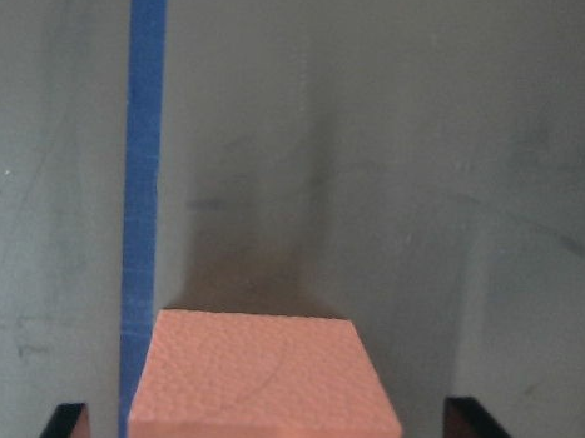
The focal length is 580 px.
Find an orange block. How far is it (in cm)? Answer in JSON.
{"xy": [257, 408], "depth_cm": 13.0}
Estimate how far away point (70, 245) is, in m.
0.179
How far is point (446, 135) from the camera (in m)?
0.168
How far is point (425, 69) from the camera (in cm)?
16.5
